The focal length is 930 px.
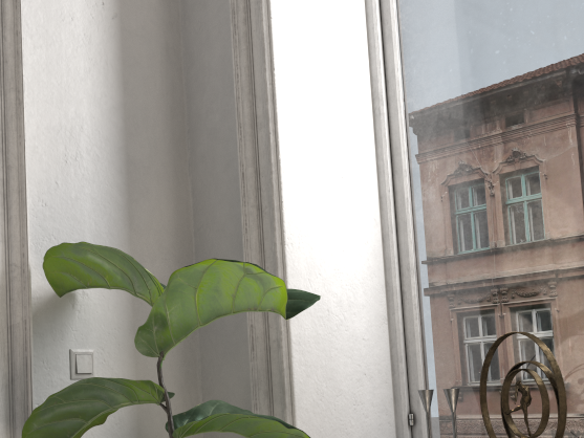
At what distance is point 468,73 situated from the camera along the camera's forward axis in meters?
2.84

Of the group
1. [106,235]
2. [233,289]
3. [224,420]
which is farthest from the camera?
[106,235]

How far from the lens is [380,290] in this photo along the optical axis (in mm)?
2860

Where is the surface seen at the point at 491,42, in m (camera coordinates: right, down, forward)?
(0.57, -0.50, 2.80)

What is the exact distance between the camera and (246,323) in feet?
8.60

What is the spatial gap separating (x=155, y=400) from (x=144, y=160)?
0.84 m

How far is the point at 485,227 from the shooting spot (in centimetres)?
274

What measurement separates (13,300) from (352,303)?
1.00 m

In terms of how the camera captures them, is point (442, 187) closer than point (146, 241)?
No

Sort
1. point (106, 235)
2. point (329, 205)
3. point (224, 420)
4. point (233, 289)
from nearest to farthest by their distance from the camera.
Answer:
point (233, 289)
point (224, 420)
point (106, 235)
point (329, 205)

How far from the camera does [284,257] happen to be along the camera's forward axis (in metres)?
2.56

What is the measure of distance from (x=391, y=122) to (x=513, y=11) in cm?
47

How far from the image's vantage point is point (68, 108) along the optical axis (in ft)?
8.32

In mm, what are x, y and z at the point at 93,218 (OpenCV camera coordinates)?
(-545, -3, 2532)

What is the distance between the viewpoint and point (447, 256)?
2815mm

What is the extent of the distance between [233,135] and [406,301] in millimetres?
729

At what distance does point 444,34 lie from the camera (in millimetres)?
2910

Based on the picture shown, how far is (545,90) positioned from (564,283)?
536 millimetres

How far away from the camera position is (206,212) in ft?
9.11

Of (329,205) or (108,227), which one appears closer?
(108,227)

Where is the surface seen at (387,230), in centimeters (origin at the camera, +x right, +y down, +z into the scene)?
(29, 4, 291)

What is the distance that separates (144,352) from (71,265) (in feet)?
1.06

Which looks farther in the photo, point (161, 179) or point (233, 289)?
point (161, 179)
